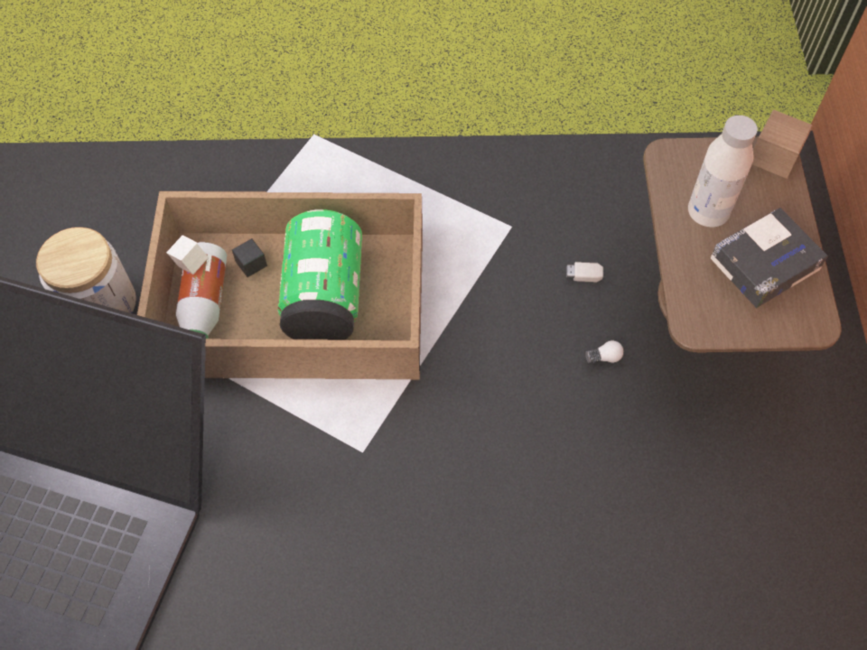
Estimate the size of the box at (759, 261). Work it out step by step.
Physical size ≈ 9.0 cm
Edge pixels: (731, 279), (806, 234)
Size in pixels = sqrt((806 - 731)^2 + (279 - 234)^2) = 87 px
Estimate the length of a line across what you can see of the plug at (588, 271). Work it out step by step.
Physical size ≈ 4.1 cm
Edge pixels: (567, 271), (602, 271)
Size in pixels = 602 - 567 = 35 px
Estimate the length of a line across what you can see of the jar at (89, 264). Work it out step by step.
Physical size ≈ 9.3 cm
Edge pixels: (39, 251), (126, 275)
Size in pixels = sqrt((126 - 39)^2 + (275 - 251)^2) = 90 px
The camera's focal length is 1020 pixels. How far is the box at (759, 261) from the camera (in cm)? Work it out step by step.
Distance = focal length * physical size / size in pixels = 1020 * 9.0 / 87 = 105.5 cm
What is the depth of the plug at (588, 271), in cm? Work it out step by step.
Distance = focal length * physical size / size in pixels = 1020 * 4.1 / 35 = 119.5 cm
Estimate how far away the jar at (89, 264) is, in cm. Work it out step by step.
Distance = focal length * physical size / size in pixels = 1020 * 9.3 / 90 = 105.4 cm
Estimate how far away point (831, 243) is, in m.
1.217
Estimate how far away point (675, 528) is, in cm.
104.6
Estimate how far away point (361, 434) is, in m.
1.099
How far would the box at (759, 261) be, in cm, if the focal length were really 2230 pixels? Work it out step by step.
Distance = focal length * physical size / size in pixels = 2230 * 9.0 / 87 = 230.7 cm
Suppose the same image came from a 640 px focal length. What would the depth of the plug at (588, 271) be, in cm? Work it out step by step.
Distance = focal length * physical size / size in pixels = 640 * 4.1 / 35 = 75.0 cm
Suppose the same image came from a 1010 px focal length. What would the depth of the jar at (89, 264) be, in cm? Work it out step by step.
Distance = focal length * physical size / size in pixels = 1010 * 9.3 / 90 = 104.4 cm
